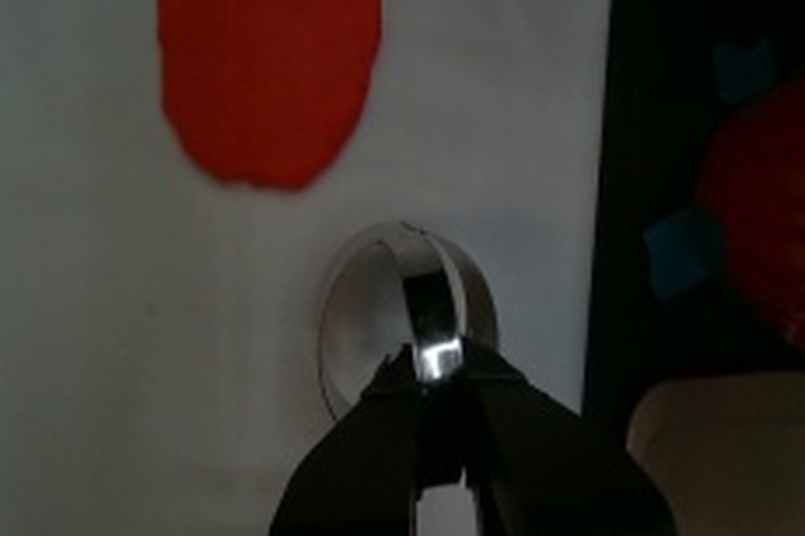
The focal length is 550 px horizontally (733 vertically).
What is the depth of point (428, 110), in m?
0.208
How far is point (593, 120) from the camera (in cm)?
21.5
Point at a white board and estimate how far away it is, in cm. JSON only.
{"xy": [103, 383], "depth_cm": 21.0}
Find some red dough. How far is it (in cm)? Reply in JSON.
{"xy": [271, 40], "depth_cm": 19.9}
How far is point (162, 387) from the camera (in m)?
0.213
